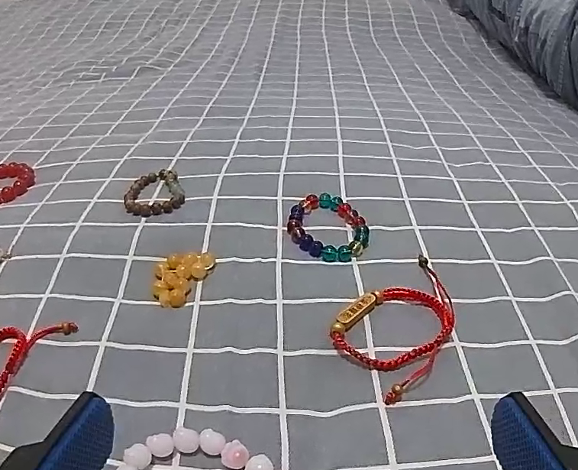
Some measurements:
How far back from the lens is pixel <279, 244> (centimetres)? 32.0cm
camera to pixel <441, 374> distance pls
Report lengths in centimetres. 23.1cm
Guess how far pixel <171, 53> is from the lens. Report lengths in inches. 29.8in
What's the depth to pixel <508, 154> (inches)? 17.7in
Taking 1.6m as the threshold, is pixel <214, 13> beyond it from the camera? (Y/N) N
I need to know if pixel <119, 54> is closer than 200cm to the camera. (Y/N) Y
